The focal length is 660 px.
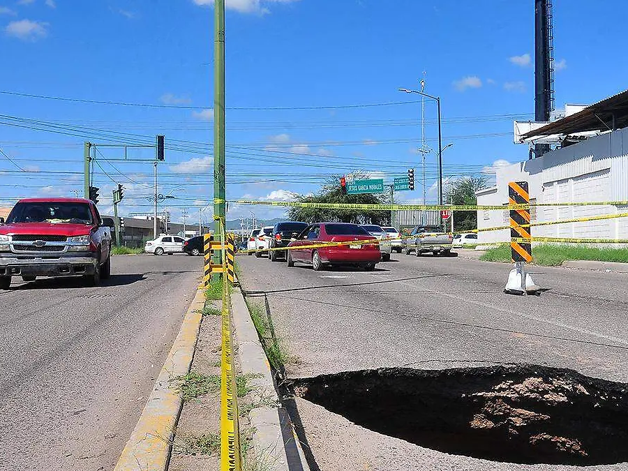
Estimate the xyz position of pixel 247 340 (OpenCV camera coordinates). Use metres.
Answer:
(-0.62, 0.99, 6.24)

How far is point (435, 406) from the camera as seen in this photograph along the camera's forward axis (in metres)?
5.31

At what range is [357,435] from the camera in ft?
13.2

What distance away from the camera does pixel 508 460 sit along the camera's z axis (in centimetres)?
492

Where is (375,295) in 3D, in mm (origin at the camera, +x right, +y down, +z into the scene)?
(1078, 1058, 11549)

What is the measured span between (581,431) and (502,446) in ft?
2.05

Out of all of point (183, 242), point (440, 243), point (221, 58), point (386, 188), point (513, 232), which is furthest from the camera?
point (386, 188)

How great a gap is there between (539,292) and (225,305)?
6.98 meters

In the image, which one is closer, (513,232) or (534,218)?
(513,232)

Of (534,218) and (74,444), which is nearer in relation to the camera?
(74,444)

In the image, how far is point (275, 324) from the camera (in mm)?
8092

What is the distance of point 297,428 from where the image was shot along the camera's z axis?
4026mm

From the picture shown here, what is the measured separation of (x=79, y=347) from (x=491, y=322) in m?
4.78

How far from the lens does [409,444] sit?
3.89 metres

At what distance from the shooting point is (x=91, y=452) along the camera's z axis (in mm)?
3831

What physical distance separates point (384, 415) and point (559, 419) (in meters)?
1.36

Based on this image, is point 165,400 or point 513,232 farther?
point 513,232

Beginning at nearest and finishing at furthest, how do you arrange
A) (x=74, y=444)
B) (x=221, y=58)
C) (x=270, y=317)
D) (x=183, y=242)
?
1. (x=74, y=444)
2. (x=270, y=317)
3. (x=221, y=58)
4. (x=183, y=242)

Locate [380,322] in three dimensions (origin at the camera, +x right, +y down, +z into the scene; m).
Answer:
(0.84, 1.09, 8.24)

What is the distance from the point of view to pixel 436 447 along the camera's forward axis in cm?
502

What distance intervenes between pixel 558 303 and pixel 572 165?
21035 mm

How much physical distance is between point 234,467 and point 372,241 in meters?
14.9

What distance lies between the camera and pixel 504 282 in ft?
45.8
